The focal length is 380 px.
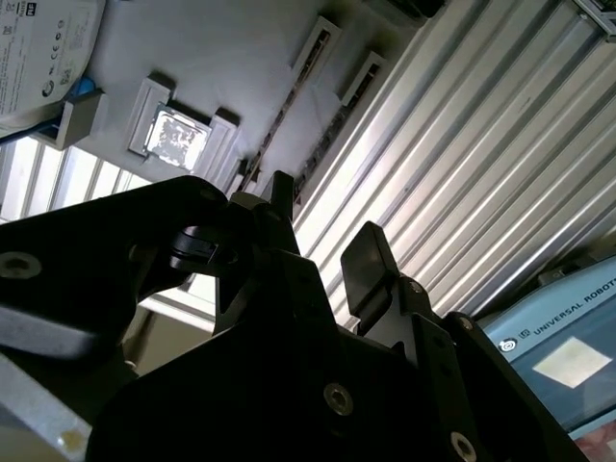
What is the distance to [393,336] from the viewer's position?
0.338ft

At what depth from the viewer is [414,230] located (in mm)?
320

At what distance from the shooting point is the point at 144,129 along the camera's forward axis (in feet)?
0.832

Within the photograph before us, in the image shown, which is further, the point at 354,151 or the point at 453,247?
the point at 453,247

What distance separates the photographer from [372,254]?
13.6 cm

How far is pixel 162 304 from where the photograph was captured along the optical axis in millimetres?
353

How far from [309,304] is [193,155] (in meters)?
0.209

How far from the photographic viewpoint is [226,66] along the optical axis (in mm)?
244

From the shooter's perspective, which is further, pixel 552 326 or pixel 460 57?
pixel 552 326

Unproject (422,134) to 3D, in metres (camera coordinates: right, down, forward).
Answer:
(0.084, -0.070, 0.278)

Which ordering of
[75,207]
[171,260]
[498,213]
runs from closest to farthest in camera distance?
[75,207], [171,260], [498,213]

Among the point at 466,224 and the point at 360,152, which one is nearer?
the point at 360,152

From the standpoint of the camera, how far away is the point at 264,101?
25.6cm

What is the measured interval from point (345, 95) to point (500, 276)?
230mm

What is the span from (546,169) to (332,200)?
0.169m

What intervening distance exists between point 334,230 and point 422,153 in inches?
3.61

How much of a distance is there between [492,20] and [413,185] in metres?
0.120

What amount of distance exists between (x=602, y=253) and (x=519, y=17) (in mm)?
211

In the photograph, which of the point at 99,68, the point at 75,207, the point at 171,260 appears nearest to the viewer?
the point at 75,207

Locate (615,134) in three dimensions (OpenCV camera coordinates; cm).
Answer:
(23.2, -7.2, 28.3)

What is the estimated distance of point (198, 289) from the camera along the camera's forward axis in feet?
1.136

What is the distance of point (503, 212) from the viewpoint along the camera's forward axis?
314 mm

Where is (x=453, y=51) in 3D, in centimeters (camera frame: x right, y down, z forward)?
(9.7, -11.8, 25.0)
